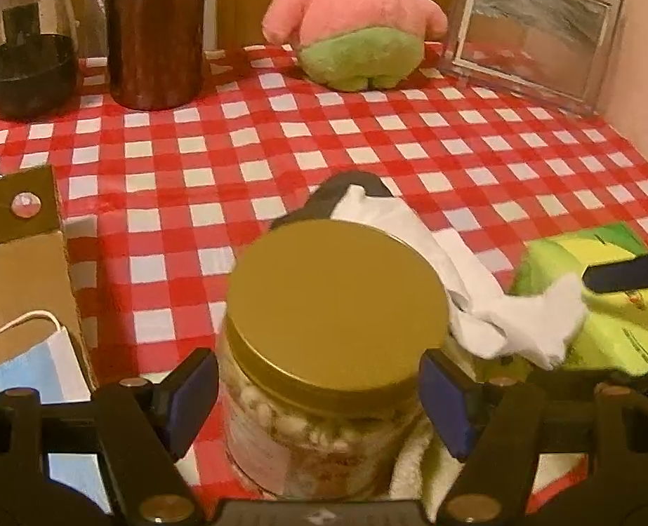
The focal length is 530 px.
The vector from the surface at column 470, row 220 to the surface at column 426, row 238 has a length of thirteen centimetres.
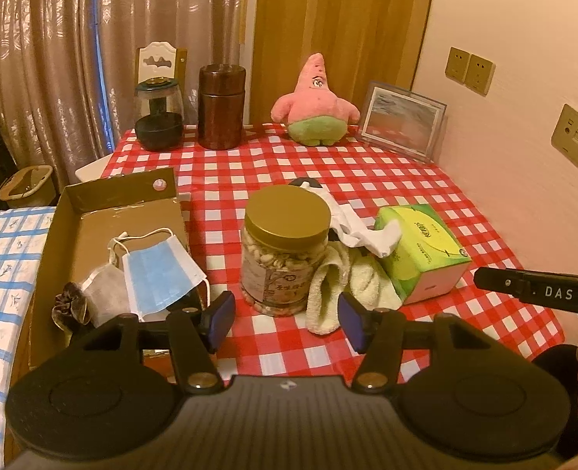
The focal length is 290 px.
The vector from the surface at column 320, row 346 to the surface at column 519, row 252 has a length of forty-nine centimetres.
